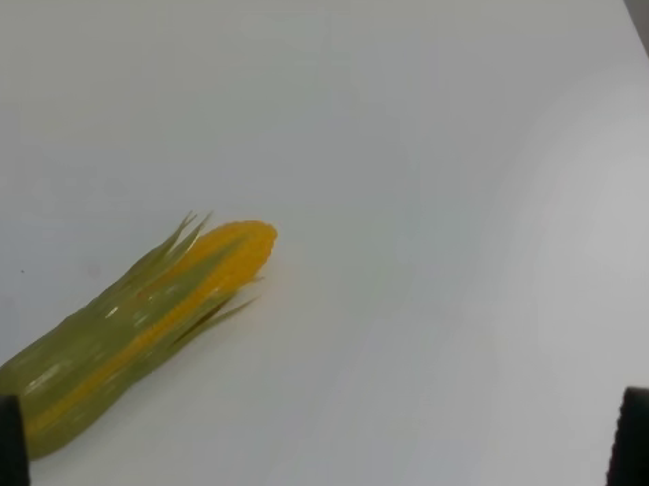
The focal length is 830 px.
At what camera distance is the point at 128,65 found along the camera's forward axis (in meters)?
0.61

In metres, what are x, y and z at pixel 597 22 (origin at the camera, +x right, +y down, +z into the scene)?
(0.214, -0.173, 0.665)

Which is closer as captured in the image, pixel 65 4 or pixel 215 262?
pixel 215 262

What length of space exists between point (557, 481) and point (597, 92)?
1.017ft

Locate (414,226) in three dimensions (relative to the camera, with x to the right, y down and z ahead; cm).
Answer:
(5.6, -1.0, 51.8)

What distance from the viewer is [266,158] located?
552 mm

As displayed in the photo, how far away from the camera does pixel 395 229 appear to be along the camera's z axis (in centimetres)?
51.5

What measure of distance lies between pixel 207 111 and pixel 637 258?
0.30 m

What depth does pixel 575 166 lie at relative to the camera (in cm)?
55.9

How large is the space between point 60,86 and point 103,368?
0.27 meters

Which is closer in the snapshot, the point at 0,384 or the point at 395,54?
the point at 0,384

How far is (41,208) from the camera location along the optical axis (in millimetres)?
515

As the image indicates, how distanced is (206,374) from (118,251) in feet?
0.34

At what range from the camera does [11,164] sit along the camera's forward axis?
538 millimetres

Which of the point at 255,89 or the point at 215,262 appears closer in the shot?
the point at 215,262

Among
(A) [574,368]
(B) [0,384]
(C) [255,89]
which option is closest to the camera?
(B) [0,384]

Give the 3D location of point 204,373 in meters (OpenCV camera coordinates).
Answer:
(-0.064, 0.069, 0.444)

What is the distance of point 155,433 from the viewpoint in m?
0.42

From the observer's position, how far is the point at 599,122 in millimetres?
588

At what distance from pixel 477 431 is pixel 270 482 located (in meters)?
0.11

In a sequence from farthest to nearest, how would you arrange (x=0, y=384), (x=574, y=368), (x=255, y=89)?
(x=255, y=89), (x=574, y=368), (x=0, y=384)

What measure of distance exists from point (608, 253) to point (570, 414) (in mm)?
118

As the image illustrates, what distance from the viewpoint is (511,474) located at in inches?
16.30
